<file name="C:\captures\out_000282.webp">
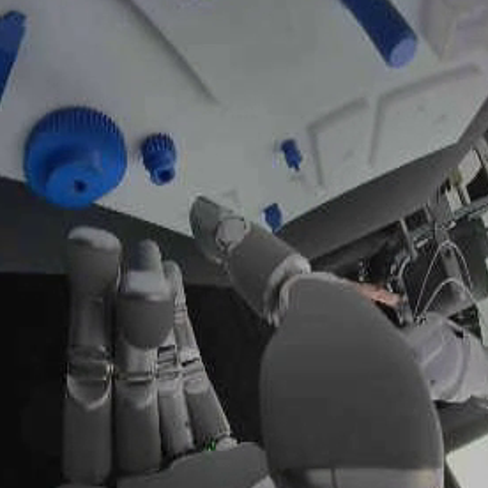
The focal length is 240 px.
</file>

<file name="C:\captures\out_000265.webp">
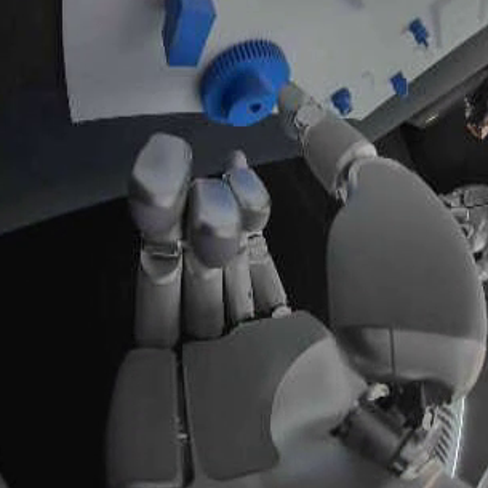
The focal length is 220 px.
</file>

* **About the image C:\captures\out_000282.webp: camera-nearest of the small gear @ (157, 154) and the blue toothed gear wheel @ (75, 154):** the blue toothed gear wheel
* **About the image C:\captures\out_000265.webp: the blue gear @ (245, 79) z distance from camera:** 104 millimetres
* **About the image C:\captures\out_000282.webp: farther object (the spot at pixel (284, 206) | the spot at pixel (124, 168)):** the spot at pixel (284, 206)
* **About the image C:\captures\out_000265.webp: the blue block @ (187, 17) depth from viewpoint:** 50 millimetres
